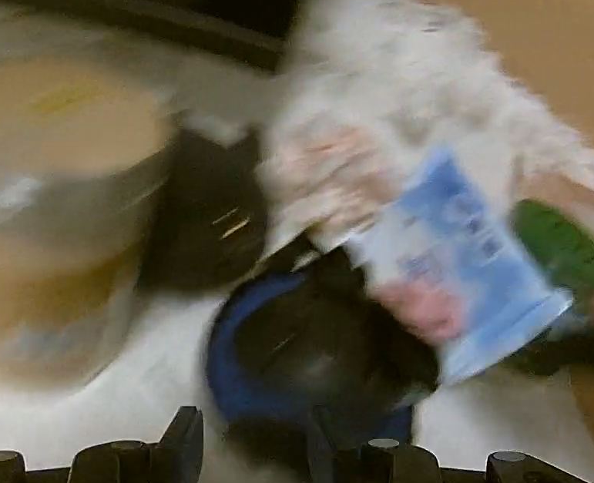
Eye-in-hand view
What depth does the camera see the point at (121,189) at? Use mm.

164mm

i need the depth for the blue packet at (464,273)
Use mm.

276mm

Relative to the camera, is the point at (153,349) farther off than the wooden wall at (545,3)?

nope

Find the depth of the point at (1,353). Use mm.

183mm

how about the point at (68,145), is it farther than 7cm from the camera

yep

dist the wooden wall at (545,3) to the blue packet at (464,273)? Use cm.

26.7cm

